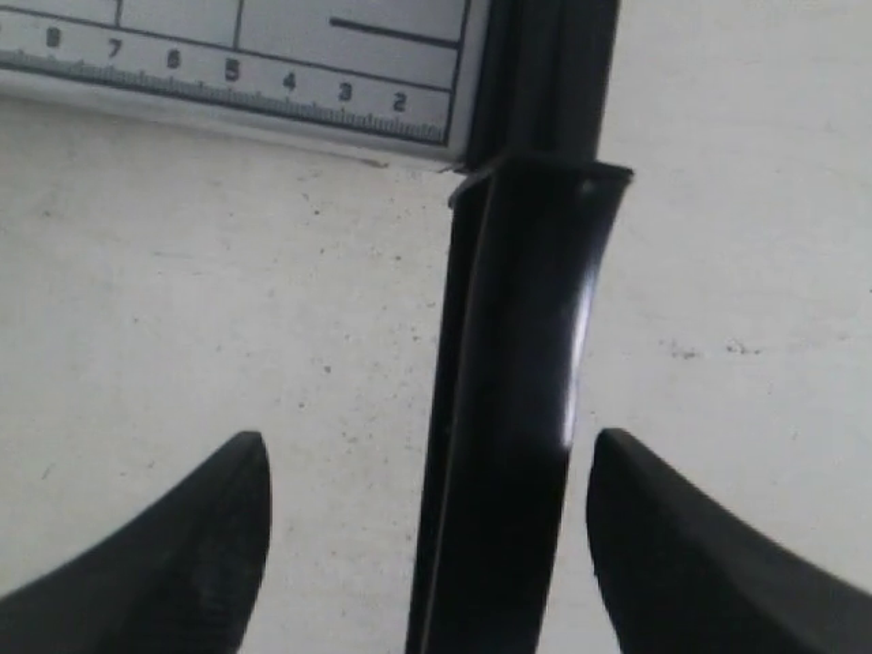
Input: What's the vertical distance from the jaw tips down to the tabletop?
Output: around 4.9 cm
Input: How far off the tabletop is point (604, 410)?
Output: around 0.0 cm
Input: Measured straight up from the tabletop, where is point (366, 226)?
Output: around 0.0 cm
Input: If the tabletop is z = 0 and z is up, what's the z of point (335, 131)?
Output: around 3.7 cm
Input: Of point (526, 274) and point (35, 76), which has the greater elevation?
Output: point (526, 274)
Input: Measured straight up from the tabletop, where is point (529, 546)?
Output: around 7.0 cm
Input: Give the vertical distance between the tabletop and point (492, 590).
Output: around 7.0 cm
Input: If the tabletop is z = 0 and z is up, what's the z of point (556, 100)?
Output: around 6.1 cm
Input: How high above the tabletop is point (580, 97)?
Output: around 6.1 cm
